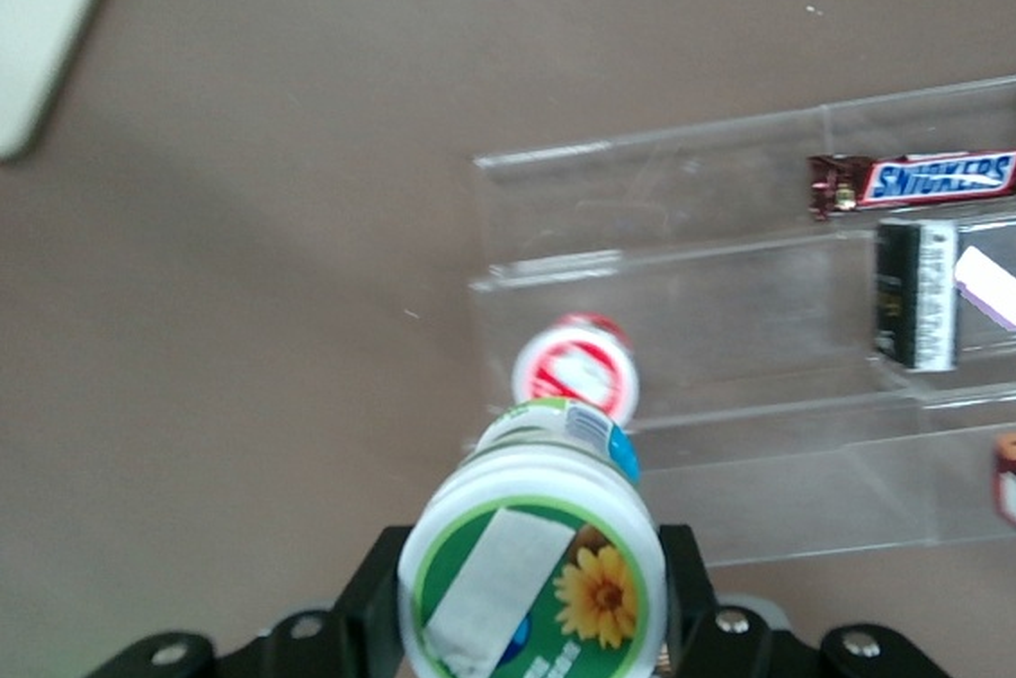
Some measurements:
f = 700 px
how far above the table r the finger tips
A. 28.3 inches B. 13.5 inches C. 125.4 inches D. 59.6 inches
B. 13.5 inches
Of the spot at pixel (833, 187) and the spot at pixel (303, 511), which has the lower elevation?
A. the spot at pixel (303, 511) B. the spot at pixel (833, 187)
A. the spot at pixel (303, 511)
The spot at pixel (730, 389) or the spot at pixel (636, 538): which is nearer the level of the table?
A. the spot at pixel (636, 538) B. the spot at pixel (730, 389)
B. the spot at pixel (730, 389)
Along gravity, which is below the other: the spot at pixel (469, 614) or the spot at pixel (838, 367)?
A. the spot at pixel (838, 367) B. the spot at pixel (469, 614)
A. the spot at pixel (838, 367)
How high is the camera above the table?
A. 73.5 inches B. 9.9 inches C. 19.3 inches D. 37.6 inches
C. 19.3 inches
